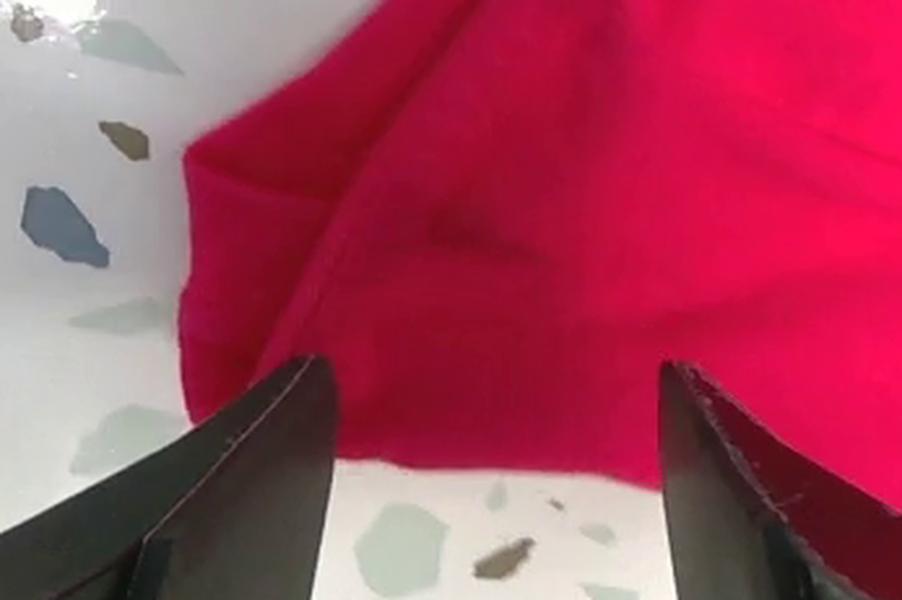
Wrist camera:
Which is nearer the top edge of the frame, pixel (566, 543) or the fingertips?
the fingertips
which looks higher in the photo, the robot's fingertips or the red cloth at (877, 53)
the red cloth at (877, 53)
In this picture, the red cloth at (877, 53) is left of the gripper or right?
right
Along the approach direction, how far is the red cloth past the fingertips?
about 4.8 cm
